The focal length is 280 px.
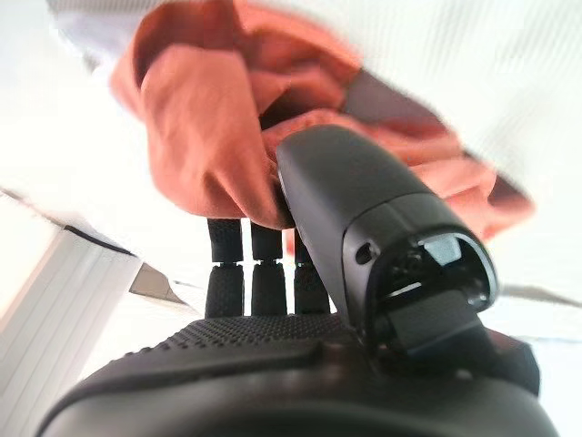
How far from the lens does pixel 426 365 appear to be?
4.9 centimetres

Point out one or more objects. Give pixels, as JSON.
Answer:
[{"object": "orange garment", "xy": [201, 119]}]
